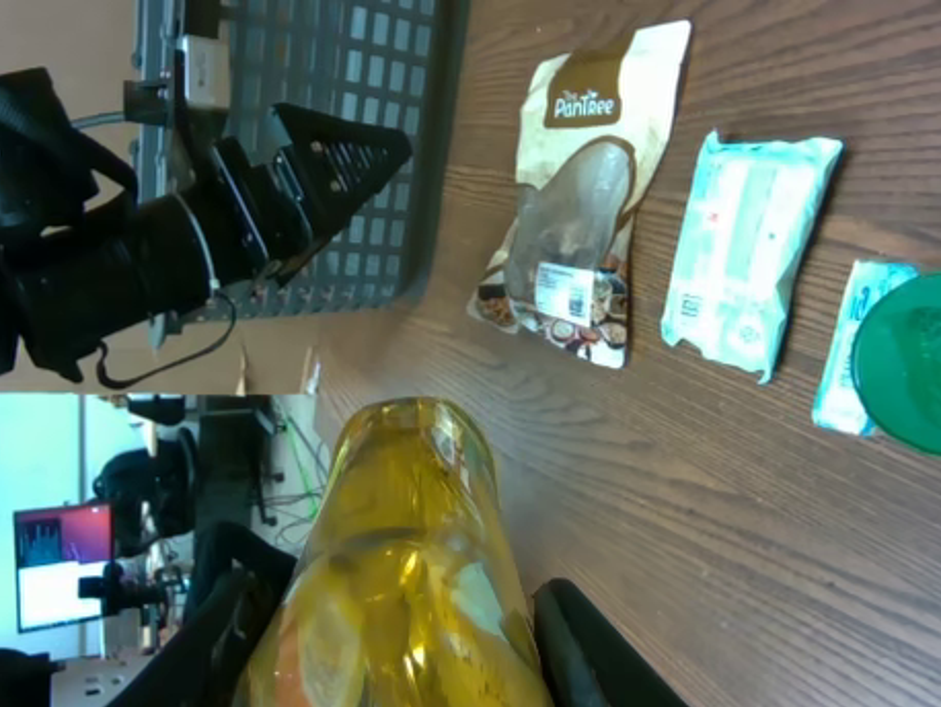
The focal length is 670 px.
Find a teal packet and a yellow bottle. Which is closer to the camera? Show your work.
Teal packet: pixel (759, 183), depth ≈ 35.2 cm
Yellow bottle: pixel (397, 650), depth ≈ 8.3 cm
Depths: 8.3 < 35.2
Answer: yellow bottle
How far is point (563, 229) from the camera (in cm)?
47.9
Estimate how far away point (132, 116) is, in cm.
36.8
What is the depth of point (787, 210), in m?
0.341
